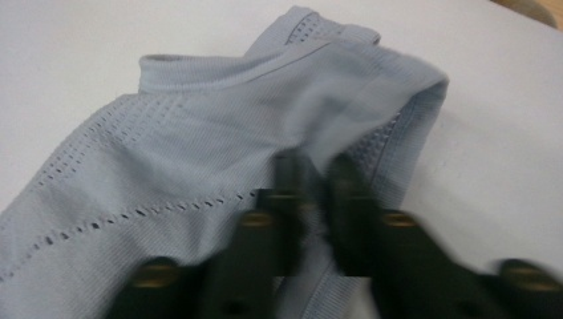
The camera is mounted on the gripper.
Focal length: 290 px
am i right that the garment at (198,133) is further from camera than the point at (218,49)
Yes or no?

no

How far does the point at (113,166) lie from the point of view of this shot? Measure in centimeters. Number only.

12.8

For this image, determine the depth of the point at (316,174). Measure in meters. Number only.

0.108

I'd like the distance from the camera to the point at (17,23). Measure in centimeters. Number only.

18.6

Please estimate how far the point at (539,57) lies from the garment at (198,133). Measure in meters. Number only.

0.175

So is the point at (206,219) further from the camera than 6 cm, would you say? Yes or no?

yes

